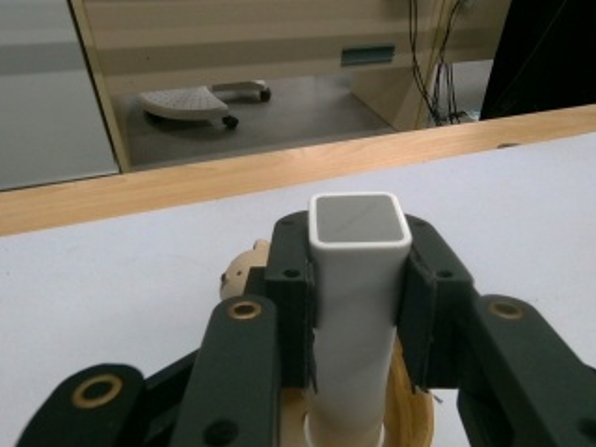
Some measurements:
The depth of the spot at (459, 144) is 18.4 in.
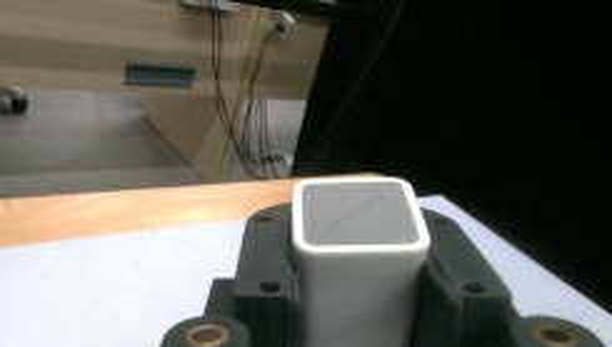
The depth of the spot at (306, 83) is 74.3 in.
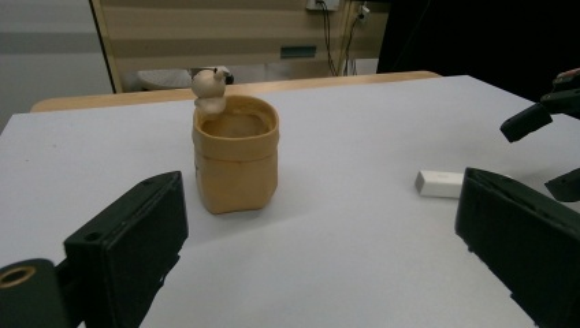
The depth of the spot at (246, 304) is 7.4 in.
